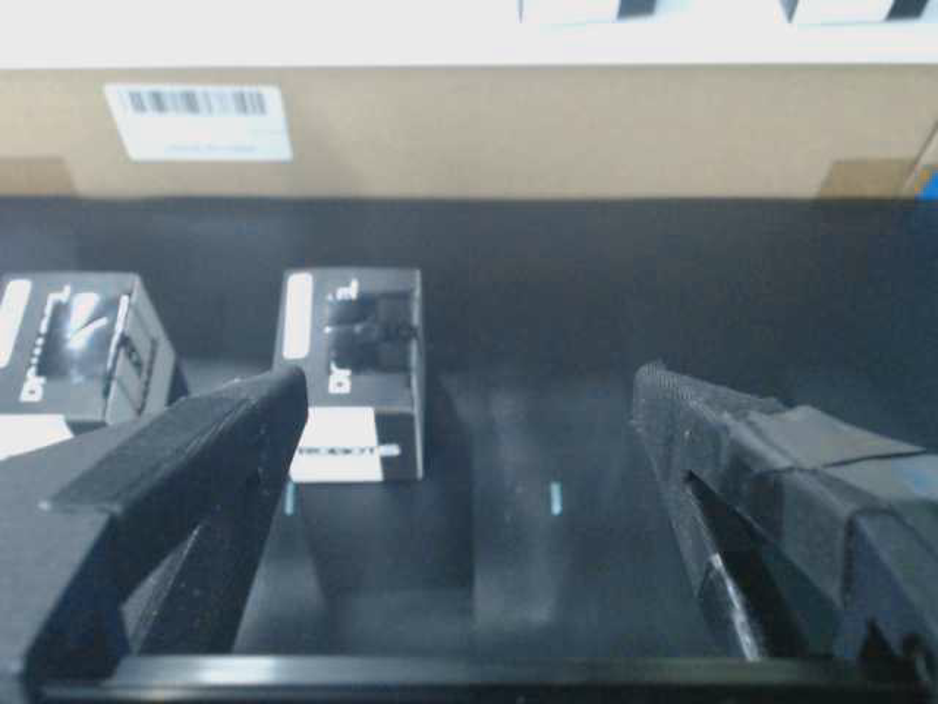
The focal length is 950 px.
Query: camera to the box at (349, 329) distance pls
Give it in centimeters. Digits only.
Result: 32.7
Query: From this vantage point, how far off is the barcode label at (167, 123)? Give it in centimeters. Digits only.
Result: 39.2
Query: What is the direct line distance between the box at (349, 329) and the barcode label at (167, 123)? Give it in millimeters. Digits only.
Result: 137
